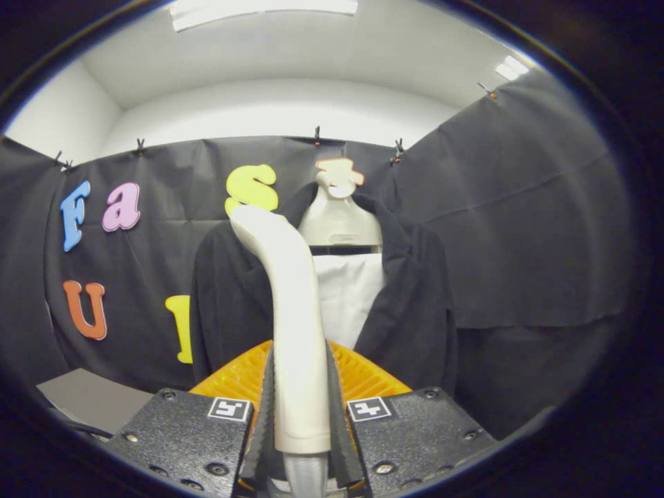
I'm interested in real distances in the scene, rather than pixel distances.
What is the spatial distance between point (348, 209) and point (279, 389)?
0.290 meters

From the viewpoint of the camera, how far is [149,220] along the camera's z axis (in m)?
0.572

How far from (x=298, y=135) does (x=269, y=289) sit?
2.789 ft

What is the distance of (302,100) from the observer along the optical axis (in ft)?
2.723

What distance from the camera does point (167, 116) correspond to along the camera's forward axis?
61.3 cm

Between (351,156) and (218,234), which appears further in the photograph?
(351,156)

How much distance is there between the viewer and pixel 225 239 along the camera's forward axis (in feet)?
0.840

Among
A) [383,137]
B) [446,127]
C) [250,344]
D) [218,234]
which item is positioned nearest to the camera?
[250,344]

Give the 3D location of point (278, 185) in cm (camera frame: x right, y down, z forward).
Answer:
(-18.5, -26.2, 74.6)

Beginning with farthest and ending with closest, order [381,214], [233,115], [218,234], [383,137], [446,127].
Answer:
[383,137] > [233,115] > [446,127] > [381,214] > [218,234]

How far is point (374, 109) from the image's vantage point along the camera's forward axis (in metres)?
0.928

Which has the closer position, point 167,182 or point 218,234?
point 218,234

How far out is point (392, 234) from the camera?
309 millimetres

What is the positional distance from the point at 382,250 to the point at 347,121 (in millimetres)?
921

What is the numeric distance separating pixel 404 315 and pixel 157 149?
3.368 feet

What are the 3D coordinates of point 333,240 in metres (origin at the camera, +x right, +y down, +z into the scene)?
(0.002, -0.014, 0.305)

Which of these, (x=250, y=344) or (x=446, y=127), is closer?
(x=250, y=344)

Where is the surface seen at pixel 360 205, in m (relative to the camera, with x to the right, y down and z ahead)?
(0.047, -0.079, 0.349)

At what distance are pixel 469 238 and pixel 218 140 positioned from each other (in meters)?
0.951

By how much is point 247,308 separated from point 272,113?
3.175 feet

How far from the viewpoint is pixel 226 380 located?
0.076 m

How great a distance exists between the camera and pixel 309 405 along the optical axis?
0.250 feet

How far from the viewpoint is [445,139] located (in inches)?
22.96
